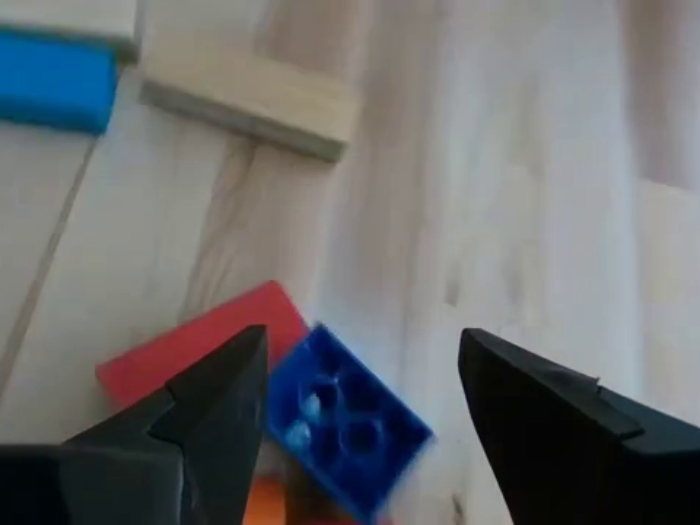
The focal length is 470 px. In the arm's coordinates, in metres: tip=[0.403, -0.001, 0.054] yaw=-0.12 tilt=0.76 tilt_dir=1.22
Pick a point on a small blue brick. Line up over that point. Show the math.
Small blue brick: at (346, 420)
Where the gripper would land: (338, 367)
Error right in the image ≈ 0.003 m
Error up in the image ≈ -0.015 m
Image right, in the arm's axes = (cos(yaw), sin(yaw)) = (cos(-0.12), sin(-0.12)) = (0.993, -0.120)
Image up, in the arm's axes = (-sin(yaw), cos(yaw)) = (0.120, 0.993)
Move = error right × image right + error up × image up = 0.003 × (0.993, -0.120) + (-0.015) × (0.120, 0.993) = (0.001, -0.015) m
New position = tip + move = (0.403, -0.001) + (0.001, -0.015) = (0.404, -0.016) m
Length of the move = √(0.001² + (-0.015)²) = 0.015 m
Lined up to begin with (within 0.02 m)? 0.015 < 0.02, so yes
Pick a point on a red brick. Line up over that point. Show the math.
Red brick: at (185, 346)
Where the gripper would land: (338, 367)
Error right in the image ≈ -0.044 m
Error up in the image ≈ 0.005 m
Image right, in the arm's axes = (cos(yaw), sin(yaw)) = (cos(-0.12), sin(-0.12)) = (0.993, -0.120)
Image up, in the arm's axes = (-sin(yaw), cos(yaw)) = (0.120, 0.993)
Move = error right × image right + error up × image up = -0.044 × (0.993, -0.120) + 0.005 × (0.120, 0.993) = (-0.043, 0.010) m
New position = tip + move = (0.403, -0.001) + (-0.043, 0.010) = (0.360, 0.009) m
Length of the move = √((-0.043)² + 0.010²) = 0.044 m
Lined up to begin with (within 0.02 m)? 0.044 ≥ 0.02, so no
